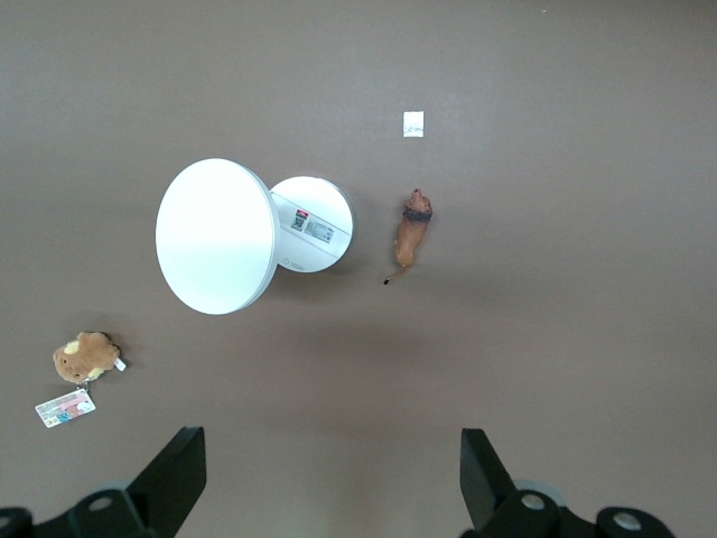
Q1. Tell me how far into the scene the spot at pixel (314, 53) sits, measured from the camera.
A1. Approximately 520 millimetres.

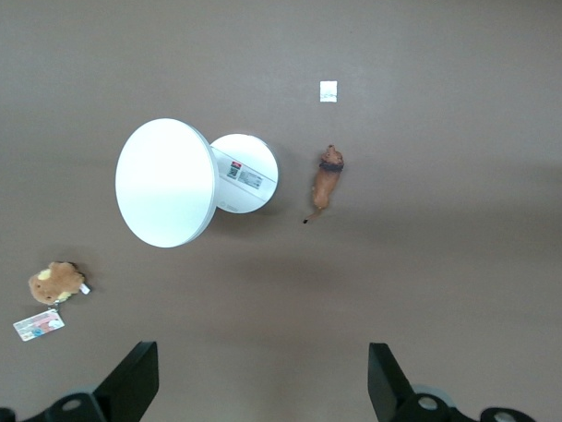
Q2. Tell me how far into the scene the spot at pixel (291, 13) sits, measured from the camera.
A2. Approximately 514 millimetres.

